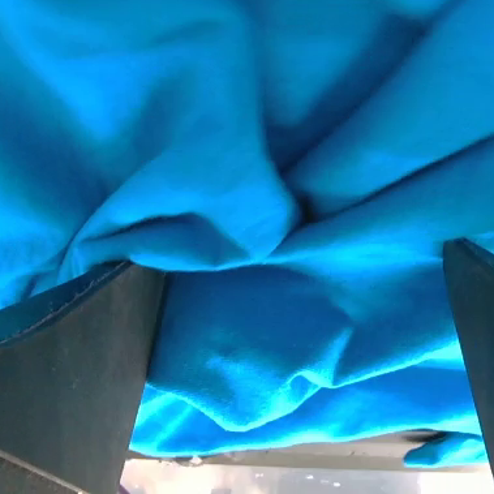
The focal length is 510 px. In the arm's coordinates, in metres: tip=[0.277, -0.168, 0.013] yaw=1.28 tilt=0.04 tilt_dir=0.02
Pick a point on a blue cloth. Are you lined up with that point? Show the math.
Blue cloth: pixel (262, 84)
Where the gripper would land: (305, 248)
Offset right in the image ≈ -0.008 m
Offset up in the image ≈ 0.055 m
Image right, in the arm's axes = (cos(yaw), sin(yaw)) = (cos(1.28), sin(1.28)) = (0.287, 0.958)
Image up, in the arm's axes = (-sin(yaw), cos(yaw)) = (-0.958, 0.287)
Move = offset right × image right + offset up × image up = -0.008 × (0.287, 0.958) + 0.055 × (-0.958, 0.287) = (-0.055, 0.008) m
Goal = tip + move = (0.277, -0.168) + (-0.055, 0.008) = (0.222, -0.160) m
Length of the move = √((-0.055)² + 0.008²) = 0.056 m
Lined up (within 0.02 m)? 0.056 ≥ 0.02, so no
